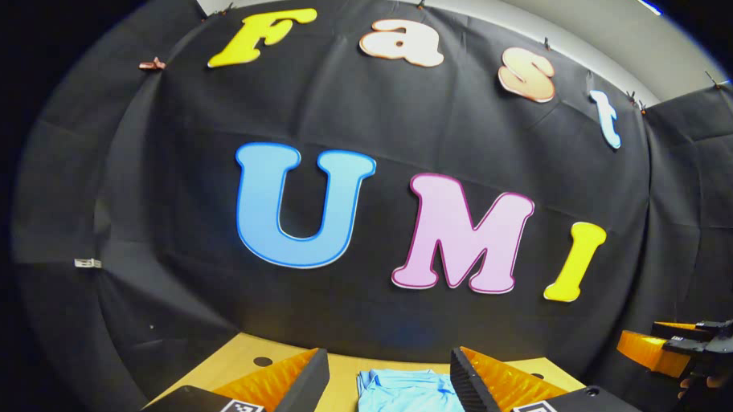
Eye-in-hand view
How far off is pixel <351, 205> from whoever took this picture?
0.591 m.

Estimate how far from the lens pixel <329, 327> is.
0.638 m.

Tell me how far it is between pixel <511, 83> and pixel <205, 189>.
0.930 m.

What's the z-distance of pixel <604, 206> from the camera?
0.589 m.

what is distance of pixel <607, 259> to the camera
0.582 m.

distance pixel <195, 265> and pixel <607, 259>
1.292 m.

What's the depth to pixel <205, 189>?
0.575 m.

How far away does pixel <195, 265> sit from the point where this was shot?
0.580 m.

